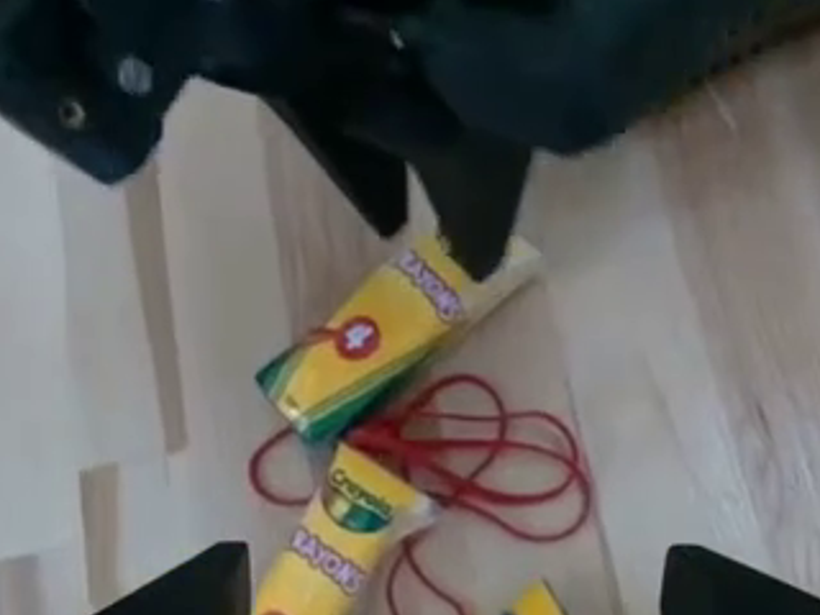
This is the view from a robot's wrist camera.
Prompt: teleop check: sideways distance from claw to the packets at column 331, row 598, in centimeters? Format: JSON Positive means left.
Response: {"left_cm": 2.5}

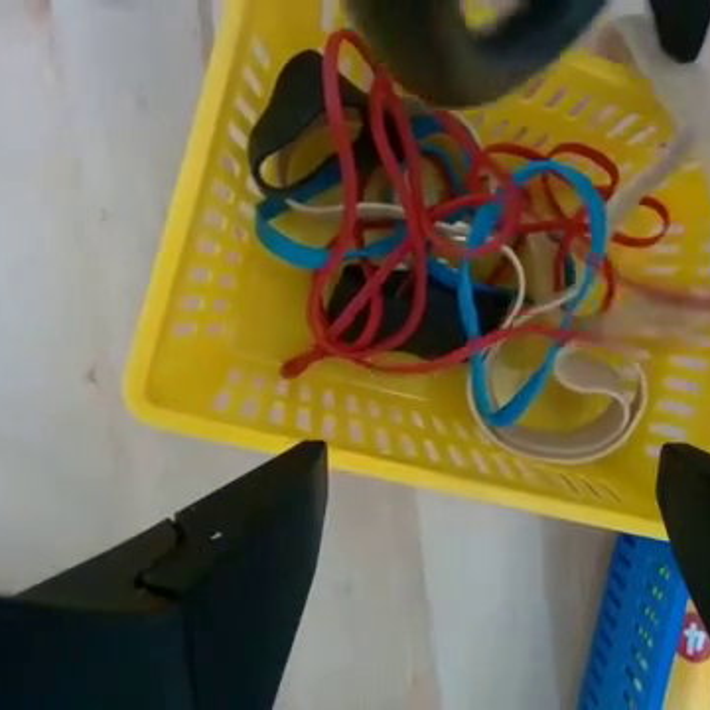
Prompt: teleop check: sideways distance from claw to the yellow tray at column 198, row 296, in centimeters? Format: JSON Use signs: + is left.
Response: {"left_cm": 7.0}

